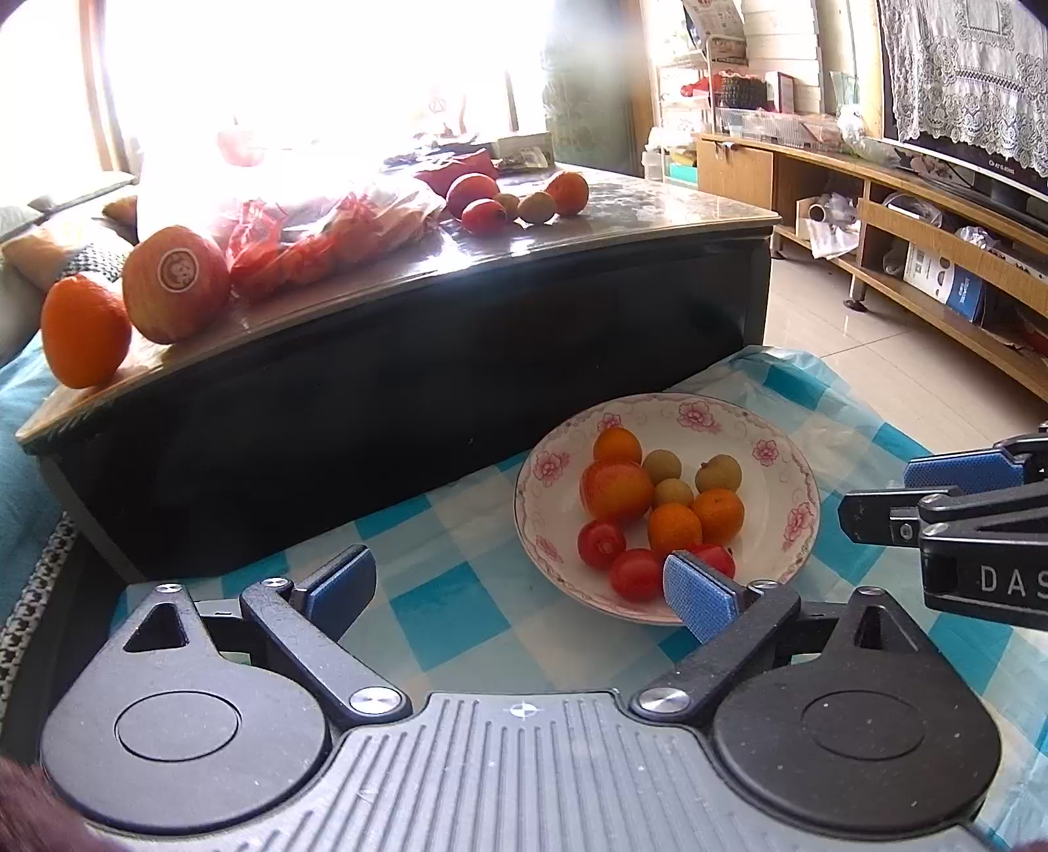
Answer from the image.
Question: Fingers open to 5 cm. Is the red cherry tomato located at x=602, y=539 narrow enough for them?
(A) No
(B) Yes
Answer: B

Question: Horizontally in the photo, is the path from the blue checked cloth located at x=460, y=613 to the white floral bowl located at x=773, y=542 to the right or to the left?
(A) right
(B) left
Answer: A

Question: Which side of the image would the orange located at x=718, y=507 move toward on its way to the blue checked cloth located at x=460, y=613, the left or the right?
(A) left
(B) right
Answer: A

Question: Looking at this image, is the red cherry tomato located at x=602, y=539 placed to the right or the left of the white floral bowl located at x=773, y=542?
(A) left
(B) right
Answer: A

